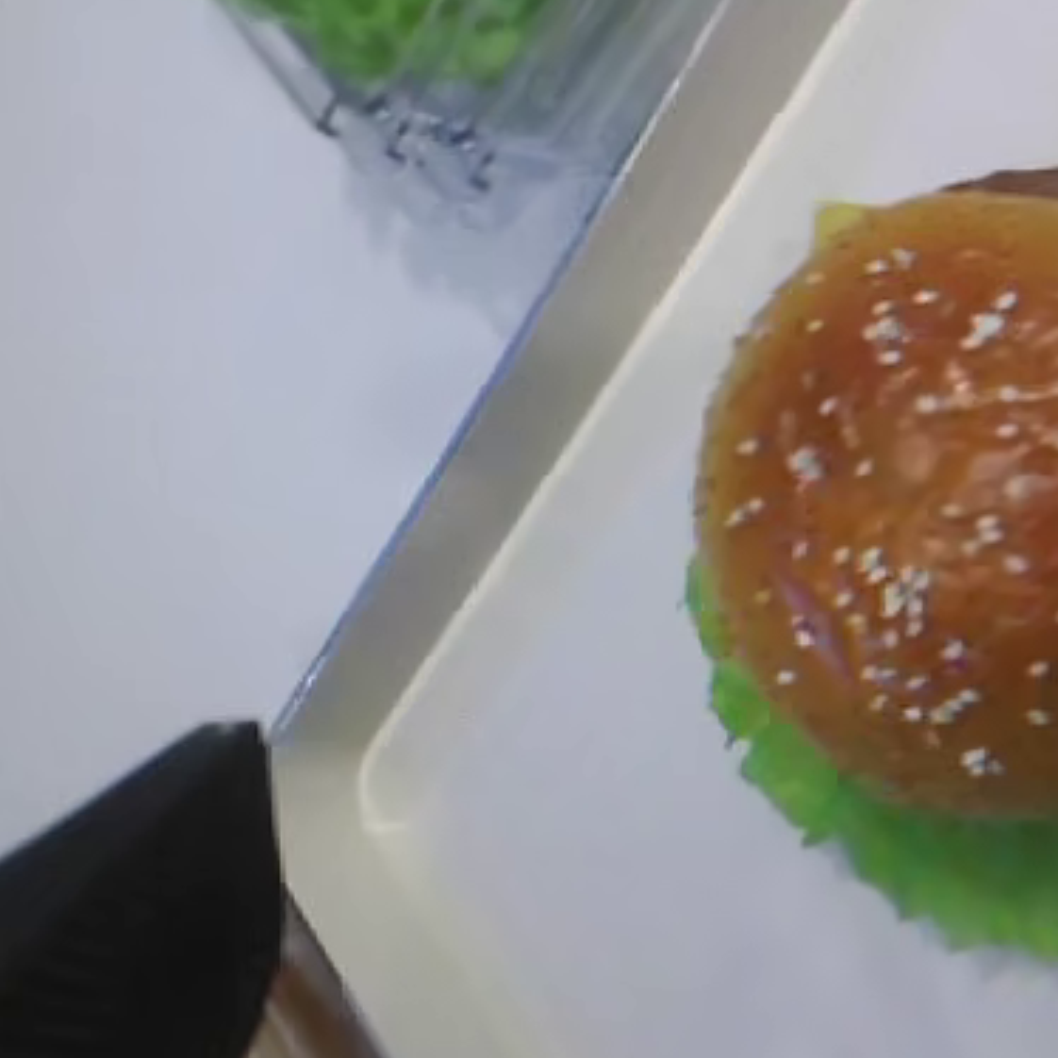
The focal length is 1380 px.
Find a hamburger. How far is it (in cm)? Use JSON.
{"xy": [1016, 538], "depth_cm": 17.6}
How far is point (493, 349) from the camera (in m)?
0.345
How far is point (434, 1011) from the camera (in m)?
0.333
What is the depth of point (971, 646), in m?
0.181
